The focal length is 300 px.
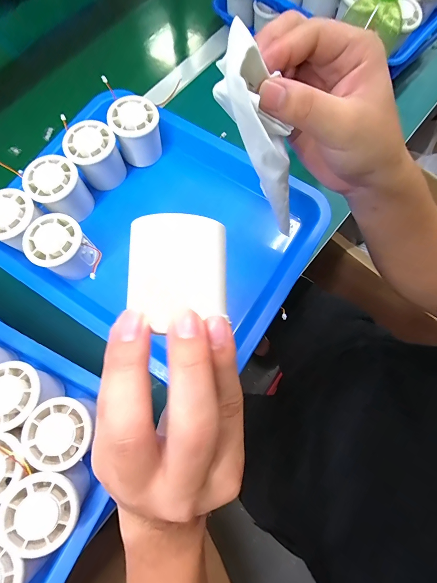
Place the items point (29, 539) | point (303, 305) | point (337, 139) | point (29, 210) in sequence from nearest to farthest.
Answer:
1. point (337, 139)
2. point (29, 539)
3. point (29, 210)
4. point (303, 305)

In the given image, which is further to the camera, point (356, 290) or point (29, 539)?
point (356, 290)

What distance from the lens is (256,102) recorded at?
0.526ft

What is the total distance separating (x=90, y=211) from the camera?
1.166 feet

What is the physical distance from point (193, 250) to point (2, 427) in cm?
23.9

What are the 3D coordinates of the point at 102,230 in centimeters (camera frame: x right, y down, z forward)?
(-14.2, -7.5, 36.5)

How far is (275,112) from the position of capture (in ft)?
0.586

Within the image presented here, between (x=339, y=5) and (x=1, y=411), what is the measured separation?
2.061 feet

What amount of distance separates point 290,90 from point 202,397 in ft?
0.562

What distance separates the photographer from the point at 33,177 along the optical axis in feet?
1.038

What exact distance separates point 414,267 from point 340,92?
0.592ft

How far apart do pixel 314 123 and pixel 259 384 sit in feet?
3.300

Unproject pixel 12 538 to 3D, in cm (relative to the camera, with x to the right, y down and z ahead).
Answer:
(-15.5, 18.7, 22.4)

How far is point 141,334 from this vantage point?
127mm

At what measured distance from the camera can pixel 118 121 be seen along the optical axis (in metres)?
0.335

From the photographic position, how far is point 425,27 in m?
0.493

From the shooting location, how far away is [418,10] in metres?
0.385

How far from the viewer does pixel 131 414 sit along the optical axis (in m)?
0.113

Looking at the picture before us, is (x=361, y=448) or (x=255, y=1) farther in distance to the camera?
(x=255, y=1)

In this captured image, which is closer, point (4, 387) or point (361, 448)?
point (4, 387)

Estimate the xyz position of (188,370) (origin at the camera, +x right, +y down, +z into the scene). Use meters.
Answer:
(-0.012, 0.031, 0.115)

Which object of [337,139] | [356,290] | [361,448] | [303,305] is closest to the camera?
[337,139]

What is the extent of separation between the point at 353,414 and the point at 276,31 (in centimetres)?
42.8
